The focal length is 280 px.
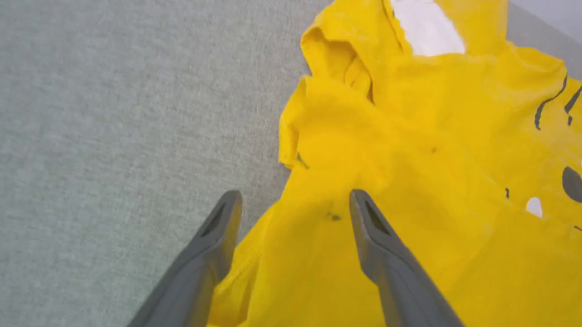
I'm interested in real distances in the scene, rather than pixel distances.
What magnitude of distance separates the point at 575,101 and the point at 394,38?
207mm

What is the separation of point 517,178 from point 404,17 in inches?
5.65

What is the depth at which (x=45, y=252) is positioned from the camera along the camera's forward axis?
0.121m

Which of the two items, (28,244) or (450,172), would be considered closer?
(28,244)

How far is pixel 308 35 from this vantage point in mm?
171

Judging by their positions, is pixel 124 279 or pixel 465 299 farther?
pixel 465 299

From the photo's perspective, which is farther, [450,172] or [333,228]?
[450,172]

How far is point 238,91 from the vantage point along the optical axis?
157mm

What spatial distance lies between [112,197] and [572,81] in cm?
39.1

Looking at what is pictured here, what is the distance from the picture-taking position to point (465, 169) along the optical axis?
158 millimetres

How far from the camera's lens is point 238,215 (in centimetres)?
9.9

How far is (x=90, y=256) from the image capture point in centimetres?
12.5

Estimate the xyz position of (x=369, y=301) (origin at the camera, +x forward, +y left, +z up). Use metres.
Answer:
(0.135, -0.039, -0.068)

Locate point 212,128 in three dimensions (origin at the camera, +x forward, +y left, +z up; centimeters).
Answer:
(14.8, 4.1, 1.9)

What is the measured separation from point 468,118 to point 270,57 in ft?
0.469

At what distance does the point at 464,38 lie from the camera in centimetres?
21.4

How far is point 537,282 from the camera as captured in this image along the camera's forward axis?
0.547 feet

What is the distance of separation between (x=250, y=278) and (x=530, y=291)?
7.02 inches

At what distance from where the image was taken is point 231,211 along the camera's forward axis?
0.309 feet

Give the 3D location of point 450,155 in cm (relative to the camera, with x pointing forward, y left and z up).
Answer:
(15.6, -9.3, 0.5)

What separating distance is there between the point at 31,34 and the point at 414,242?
0.225 m
